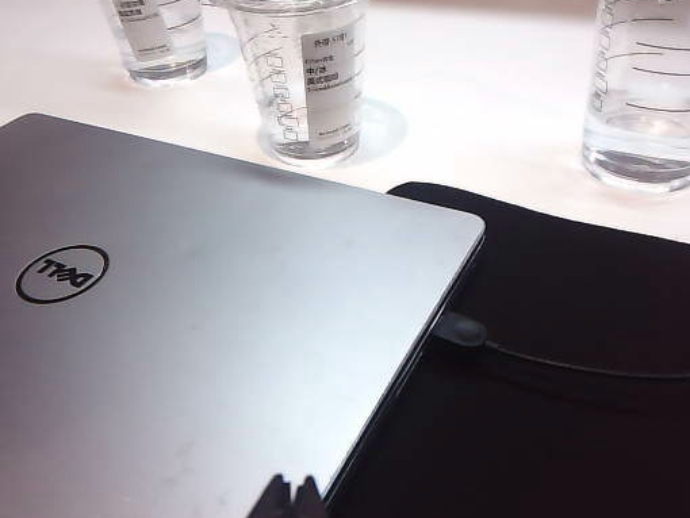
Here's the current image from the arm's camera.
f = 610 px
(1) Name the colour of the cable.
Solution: Black
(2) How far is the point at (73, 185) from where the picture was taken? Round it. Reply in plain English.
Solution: The camera sees the point at (73, 185) at a depth of 33 cm.
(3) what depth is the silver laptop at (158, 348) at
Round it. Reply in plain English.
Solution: The silver laptop at (158, 348) is at a depth of 24 cm.
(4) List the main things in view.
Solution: Laptop, cable, black mat, three clear cups, table
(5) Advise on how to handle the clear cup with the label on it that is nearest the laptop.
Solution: Grip it gently around the sides and keep it upright so the thin plastic isn't crushed and nothing spills.
